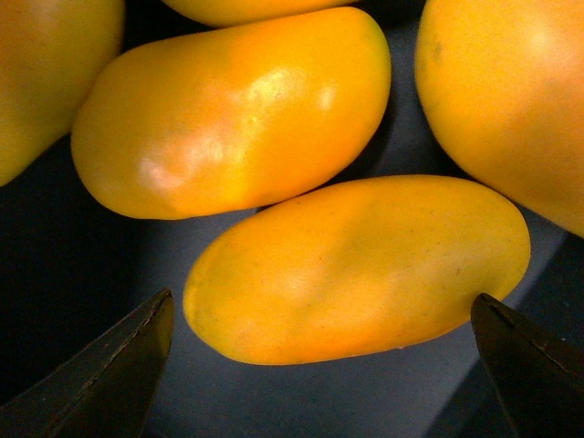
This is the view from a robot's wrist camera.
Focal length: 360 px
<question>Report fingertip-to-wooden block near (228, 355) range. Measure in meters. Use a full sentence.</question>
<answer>This image doesn't seem to have a wooden block in it.</answer>
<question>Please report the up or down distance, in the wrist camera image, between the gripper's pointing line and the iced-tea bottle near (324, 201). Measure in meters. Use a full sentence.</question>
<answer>I don't see any iced-tea bottle in this image.</answer>
<question>How far apart sideways are the gripper tips and the yellow-orange mango near (356, 268), and in what direction in meters? Use a full sentence.</question>
<answer>The lateral shift required before the jaws line up with the yellow-orange mango near (356, 268) is 0.009 meters right.</answer>
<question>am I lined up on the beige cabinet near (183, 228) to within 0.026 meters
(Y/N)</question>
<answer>This photo doesn't show any beige cabinet.</answer>
